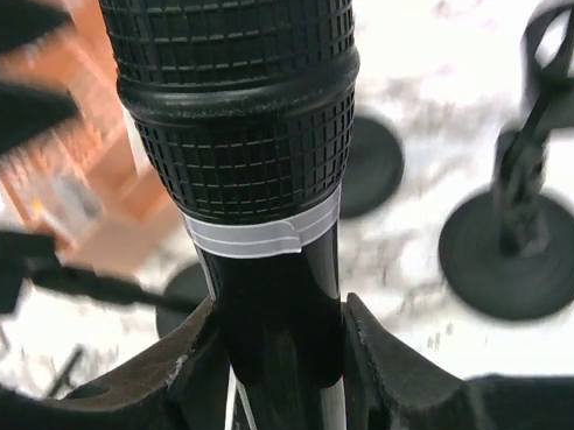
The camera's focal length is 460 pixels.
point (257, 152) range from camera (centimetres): 7.8
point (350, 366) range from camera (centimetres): 10.7
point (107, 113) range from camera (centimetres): 60.5
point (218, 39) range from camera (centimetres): 6.9
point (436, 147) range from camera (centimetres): 41.1
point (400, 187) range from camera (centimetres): 41.3
